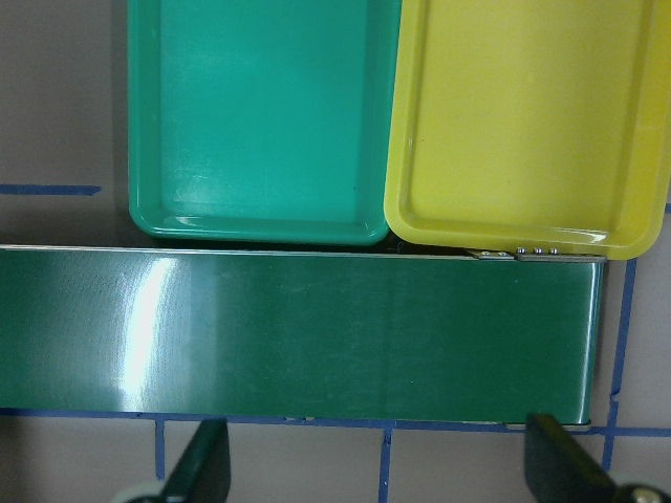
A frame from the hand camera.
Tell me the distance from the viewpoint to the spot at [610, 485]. 11.1 cm
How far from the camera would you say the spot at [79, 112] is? 48.0 cm
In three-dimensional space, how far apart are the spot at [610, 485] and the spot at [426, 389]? 33.7 cm
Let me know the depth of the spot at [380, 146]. 47.0 cm
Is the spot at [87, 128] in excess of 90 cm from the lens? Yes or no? no
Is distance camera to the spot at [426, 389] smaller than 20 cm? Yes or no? no
